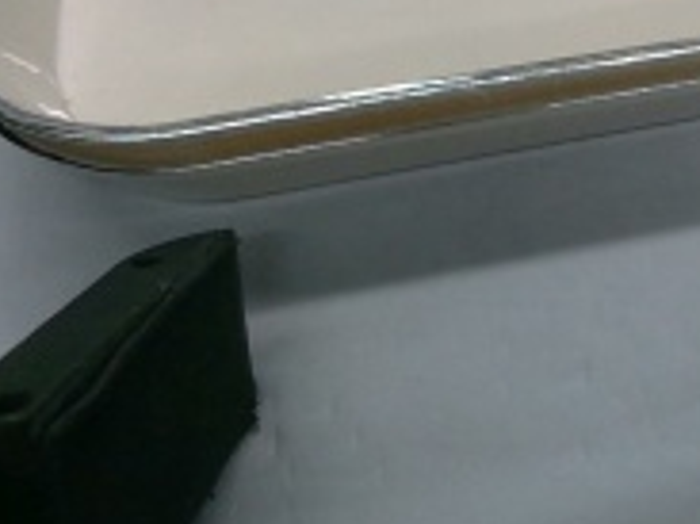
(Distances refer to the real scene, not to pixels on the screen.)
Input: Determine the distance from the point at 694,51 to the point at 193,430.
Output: 65 millimeters
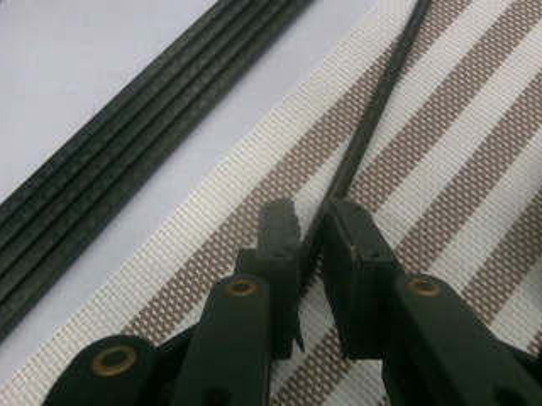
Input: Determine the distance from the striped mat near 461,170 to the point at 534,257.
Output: 34 millimeters
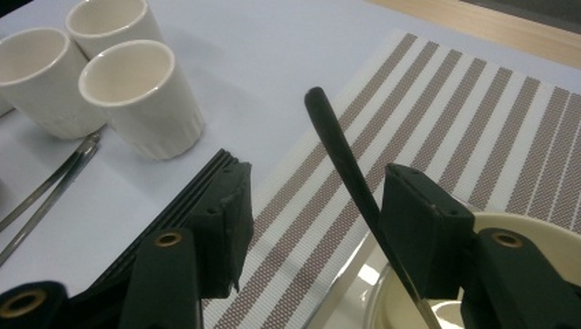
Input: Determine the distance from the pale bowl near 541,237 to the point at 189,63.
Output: 302 millimeters
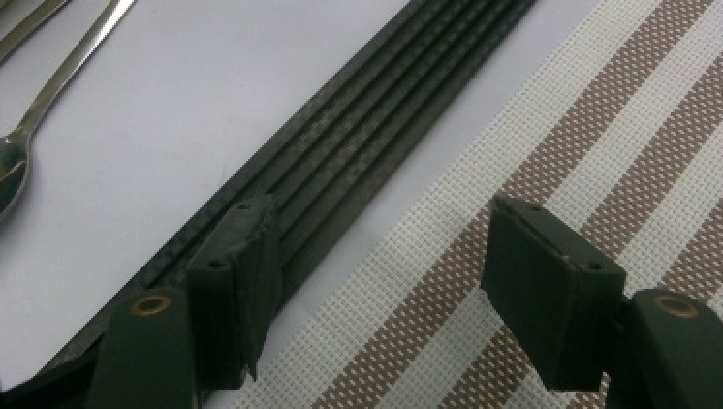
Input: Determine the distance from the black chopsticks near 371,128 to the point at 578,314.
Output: 73 millimeters
